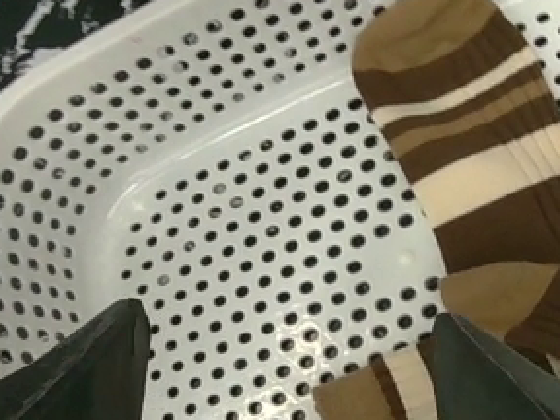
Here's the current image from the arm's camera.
From where this photo was taken, how far away is the surface at 249,228? Use inches. Format: JSON
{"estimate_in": 14.5}
What's the depth of the surface at 263,259 in this frame? Use inches. Format: JSON
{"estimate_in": 14.3}
How far into the scene is the surface at 102,74, counting from the camera? Use inches. Format: JSON
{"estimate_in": 13.1}
Say the depth of the surface at 72,86. Use inches. Format: JSON
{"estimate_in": 13.1}
which one closer to camera, the surface at 403,376 or the surface at 240,189? Format: JSON
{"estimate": "surface at 403,376"}
How far back from the lens is the surface at 168,378? Use inches. Format: JSON
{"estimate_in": 14.2}
Please give distance of the surface at 263,259 from the surface at 72,86. Use inches. Format: JSON
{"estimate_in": 4.6}
